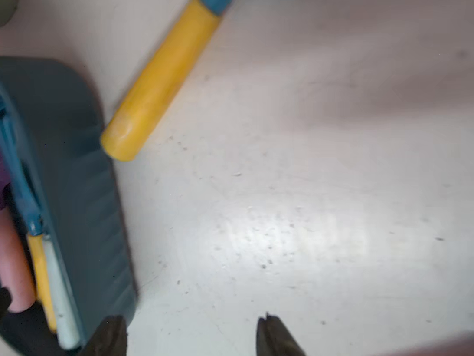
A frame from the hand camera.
### For a two-finger grasp, how wide is the yellow handle near (148, 98)? Answer in meters. Round it.
0.02

### What length does the yellow handle near (148, 98) have? Answer in meters. Round it.
0.10

### What's the camera depth reading for the yellow handle near (148, 98)? Answer in meters. Round it.
0.16

